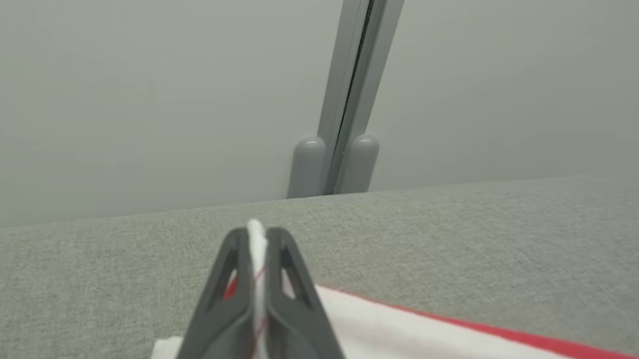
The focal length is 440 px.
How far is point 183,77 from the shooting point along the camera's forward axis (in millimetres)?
461

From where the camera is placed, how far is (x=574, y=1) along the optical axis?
1.784 ft

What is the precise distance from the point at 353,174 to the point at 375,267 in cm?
37.5

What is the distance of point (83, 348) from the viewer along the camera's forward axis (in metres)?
0.154

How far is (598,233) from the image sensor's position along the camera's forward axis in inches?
10.27

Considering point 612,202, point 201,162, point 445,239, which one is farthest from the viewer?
point 201,162

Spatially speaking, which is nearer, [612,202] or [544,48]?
[612,202]

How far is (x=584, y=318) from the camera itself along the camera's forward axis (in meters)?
0.200

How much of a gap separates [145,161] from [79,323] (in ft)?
1.191

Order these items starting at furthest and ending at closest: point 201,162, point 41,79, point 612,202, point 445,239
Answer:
point 201,162
point 41,79
point 612,202
point 445,239

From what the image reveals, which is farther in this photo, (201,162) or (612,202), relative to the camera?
(201,162)

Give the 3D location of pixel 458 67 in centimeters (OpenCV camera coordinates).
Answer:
(16.4, -13.4, 55.5)

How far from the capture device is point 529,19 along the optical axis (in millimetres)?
542

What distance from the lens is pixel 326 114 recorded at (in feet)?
1.767

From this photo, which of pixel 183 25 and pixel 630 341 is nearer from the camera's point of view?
pixel 630 341

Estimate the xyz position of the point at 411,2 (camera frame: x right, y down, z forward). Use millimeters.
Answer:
(96, -187, 491)

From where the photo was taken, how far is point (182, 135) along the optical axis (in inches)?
19.53

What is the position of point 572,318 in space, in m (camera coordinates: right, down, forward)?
(0.110, 0.061, 0.198)

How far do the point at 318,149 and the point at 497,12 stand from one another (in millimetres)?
249

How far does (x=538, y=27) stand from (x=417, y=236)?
42.5 centimetres

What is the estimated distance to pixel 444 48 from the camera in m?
0.534

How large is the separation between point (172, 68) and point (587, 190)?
1.236ft

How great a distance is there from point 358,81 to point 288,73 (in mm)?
87
